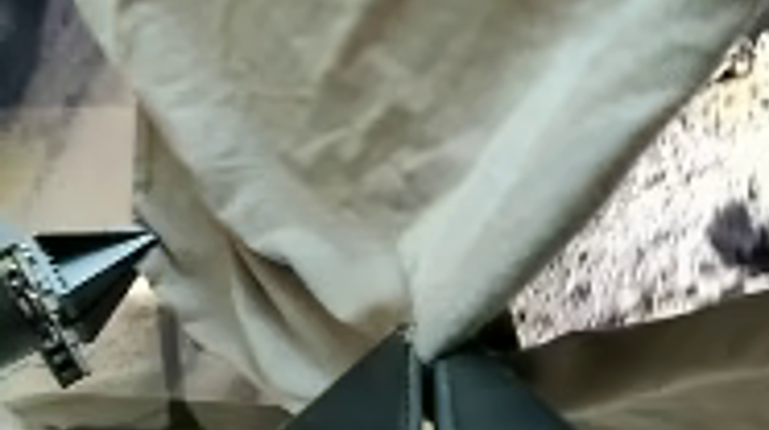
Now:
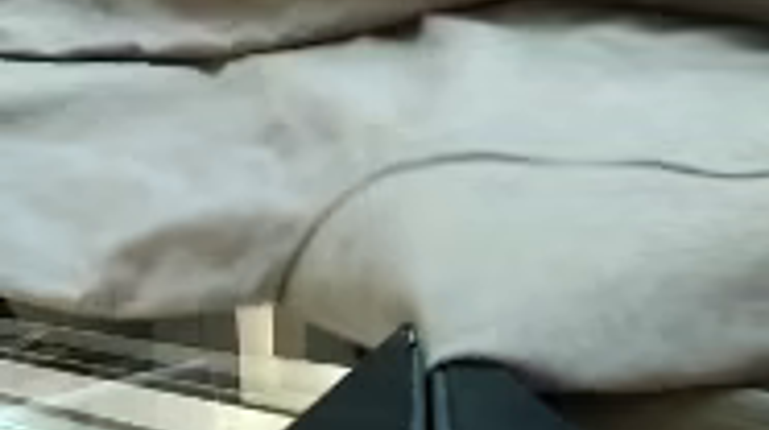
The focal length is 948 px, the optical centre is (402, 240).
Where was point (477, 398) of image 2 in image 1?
on the gripper
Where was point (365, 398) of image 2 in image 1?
on the gripper
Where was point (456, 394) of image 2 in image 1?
on the gripper
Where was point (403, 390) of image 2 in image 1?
on the gripper
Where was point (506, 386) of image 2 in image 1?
on the gripper
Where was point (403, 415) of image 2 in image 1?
on the gripper
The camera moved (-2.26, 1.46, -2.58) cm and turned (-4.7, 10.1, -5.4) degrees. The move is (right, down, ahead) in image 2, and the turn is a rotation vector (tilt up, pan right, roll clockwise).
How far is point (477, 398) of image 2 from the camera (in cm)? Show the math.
In image 1: it moves with the camera, so can't triangulate
Depth ≈ 13.2 cm
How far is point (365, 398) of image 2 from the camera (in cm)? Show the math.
In image 1: it moves with the camera, so can't triangulate
Depth ≈ 13.1 cm
